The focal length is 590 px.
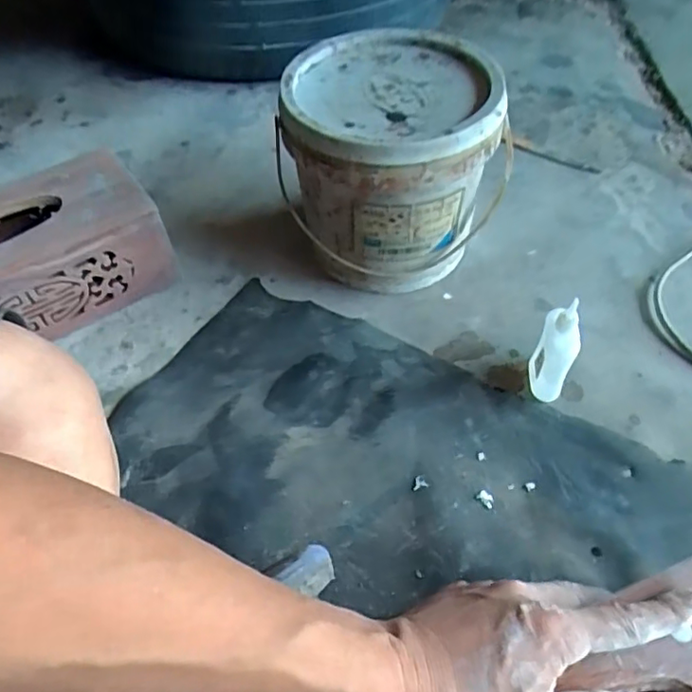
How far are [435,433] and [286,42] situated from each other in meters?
0.594

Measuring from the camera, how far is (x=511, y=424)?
49.3 centimetres

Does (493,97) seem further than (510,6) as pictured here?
No

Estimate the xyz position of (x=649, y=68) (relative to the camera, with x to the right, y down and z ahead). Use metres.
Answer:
(0.442, -0.404, 0.859)

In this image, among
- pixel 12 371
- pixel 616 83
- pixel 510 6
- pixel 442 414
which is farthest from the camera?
pixel 510 6

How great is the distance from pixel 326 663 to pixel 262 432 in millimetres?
261

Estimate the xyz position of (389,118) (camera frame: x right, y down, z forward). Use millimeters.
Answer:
(36, -187, 487)

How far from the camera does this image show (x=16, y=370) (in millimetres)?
262

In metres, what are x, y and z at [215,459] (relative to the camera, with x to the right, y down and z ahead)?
(-0.102, 0.089, 0.463)

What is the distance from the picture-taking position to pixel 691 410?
1.630 ft

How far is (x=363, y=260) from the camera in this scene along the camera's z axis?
547mm

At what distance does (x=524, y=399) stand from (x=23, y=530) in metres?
0.414

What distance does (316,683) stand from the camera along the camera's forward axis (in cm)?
22.6

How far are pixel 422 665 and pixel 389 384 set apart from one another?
282mm

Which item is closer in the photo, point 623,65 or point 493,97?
point 493,97

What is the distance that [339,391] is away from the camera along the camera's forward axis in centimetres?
51.5

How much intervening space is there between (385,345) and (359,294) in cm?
6.9

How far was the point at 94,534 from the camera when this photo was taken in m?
0.195

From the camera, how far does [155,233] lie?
0.556 metres

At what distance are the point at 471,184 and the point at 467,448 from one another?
0.225 metres

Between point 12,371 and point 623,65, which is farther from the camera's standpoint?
point 623,65

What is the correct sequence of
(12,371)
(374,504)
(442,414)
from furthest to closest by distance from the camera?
(442,414), (374,504), (12,371)

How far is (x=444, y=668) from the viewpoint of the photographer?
0.261m
